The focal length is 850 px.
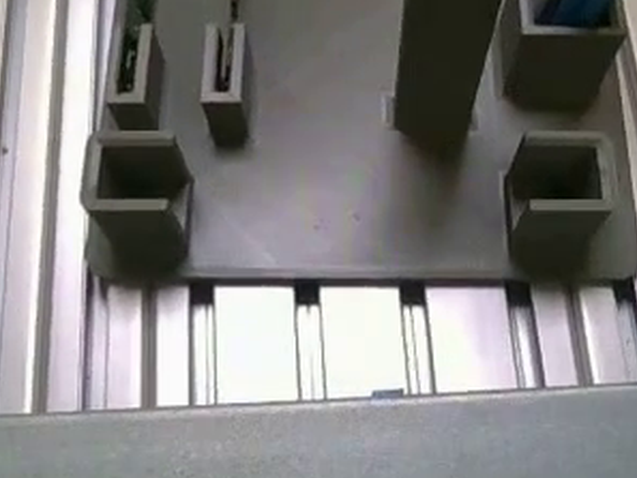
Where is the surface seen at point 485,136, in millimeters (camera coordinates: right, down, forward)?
(66, -41, 337)

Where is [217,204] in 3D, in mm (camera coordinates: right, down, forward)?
(-39, -13, 327)

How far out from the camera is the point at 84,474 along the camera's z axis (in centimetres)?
12.3

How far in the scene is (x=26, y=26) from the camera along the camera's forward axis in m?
0.37

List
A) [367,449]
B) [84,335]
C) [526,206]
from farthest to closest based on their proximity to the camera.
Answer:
[84,335] > [526,206] > [367,449]

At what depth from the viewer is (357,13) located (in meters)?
0.36

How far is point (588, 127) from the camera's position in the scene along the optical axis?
0.34 meters

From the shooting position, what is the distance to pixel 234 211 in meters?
0.33

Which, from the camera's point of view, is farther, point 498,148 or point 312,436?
point 498,148

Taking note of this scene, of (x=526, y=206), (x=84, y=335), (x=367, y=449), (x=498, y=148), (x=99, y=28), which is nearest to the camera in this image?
(x=367, y=449)

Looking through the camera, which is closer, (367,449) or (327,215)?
(367,449)

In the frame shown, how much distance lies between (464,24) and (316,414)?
18.3 centimetres

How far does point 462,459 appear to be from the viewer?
122 millimetres

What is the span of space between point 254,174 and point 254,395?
8.7cm

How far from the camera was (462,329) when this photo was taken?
309mm

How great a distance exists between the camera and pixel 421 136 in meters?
0.34

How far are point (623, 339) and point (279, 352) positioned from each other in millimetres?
127

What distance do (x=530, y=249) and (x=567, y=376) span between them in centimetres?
4.7

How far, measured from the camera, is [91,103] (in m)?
0.35

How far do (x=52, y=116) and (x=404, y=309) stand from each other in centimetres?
16.5

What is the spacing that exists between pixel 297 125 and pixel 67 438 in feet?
0.75

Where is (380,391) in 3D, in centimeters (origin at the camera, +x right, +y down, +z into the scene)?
(2.1, 5.2, 28.8)

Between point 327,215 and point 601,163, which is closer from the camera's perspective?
point 601,163
